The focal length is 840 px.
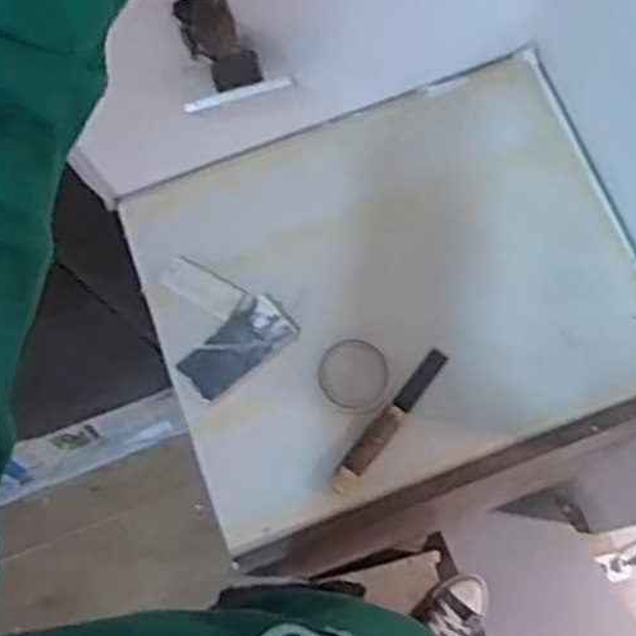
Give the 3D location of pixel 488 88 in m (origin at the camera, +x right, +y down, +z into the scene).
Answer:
(0.226, -0.305, 1.109)

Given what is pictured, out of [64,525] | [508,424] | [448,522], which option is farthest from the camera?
[64,525]

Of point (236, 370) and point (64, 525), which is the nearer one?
point (236, 370)

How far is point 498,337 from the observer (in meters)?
1.010

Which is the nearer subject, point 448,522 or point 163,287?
point 163,287

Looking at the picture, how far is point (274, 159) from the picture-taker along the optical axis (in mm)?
1111

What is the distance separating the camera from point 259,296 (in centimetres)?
103.7

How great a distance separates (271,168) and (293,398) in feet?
1.021

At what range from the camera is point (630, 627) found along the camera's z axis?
68.43 inches

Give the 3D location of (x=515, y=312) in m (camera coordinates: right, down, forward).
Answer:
(0.241, -0.006, 1.013)

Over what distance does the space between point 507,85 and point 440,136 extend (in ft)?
0.378

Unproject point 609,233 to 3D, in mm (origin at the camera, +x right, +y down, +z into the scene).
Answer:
(359, -104, 1012)

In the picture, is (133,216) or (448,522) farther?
(448,522)

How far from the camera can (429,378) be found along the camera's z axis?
1.001 metres

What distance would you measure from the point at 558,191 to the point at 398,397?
33.0 centimetres

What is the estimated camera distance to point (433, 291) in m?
1.029

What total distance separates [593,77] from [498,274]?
0.276m

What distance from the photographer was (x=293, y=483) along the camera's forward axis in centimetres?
97.3

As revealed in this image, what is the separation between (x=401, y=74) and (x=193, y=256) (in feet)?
1.167

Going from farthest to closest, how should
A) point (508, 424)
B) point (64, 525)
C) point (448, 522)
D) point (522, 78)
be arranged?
point (64, 525)
point (448, 522)
point (522, 78)
point (508, 424)

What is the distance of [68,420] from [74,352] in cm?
17.0

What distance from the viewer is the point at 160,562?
2.066m

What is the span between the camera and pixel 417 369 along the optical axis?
100.0cm
